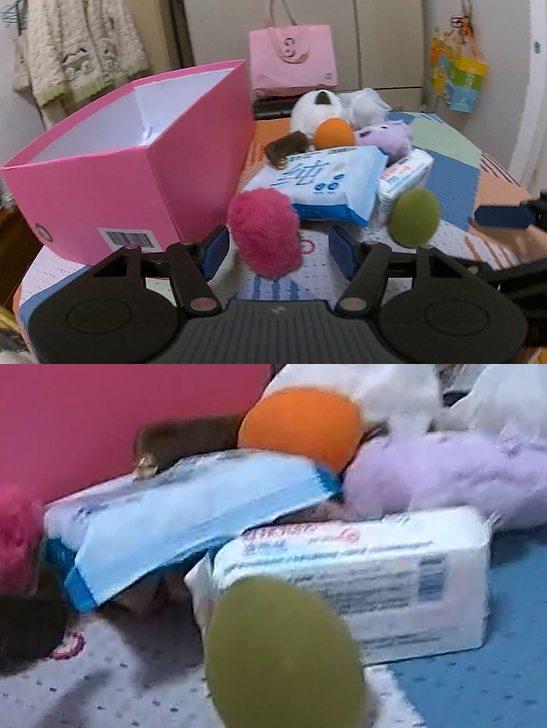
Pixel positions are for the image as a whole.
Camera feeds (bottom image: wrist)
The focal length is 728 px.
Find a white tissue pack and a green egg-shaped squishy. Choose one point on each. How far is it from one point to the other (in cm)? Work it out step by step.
White tissue pack: pixel (366, 578), depth: about 19.8 cm
Green egg-shaped squishy: pixel (288, 675), depth: about 17.2 cm
Difference in the image plane: about 3.0 cm
Depth difference = 19.8 - 17.2 = 2.6 cm
Straight-line distance = sqrt(difference in the image plane^2 + depth difference^2) = sqrt(3.0^2 + 2.6^2) = 4.0 cm
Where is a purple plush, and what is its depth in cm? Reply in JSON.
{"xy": [463, 476], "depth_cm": 23.0}
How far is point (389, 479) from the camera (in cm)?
23.7
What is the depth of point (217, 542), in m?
0.200
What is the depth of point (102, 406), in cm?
31.0
